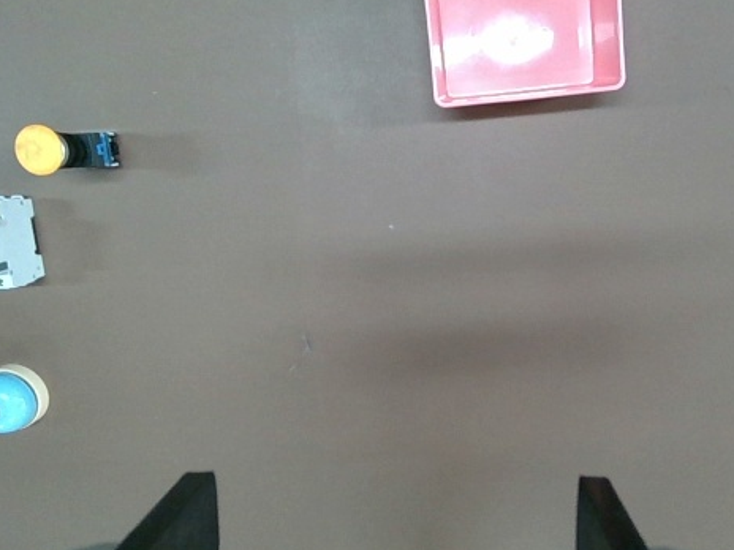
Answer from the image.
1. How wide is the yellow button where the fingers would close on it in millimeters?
40
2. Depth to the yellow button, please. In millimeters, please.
465
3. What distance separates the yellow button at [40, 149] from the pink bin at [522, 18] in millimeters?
397
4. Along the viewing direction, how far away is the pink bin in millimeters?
512
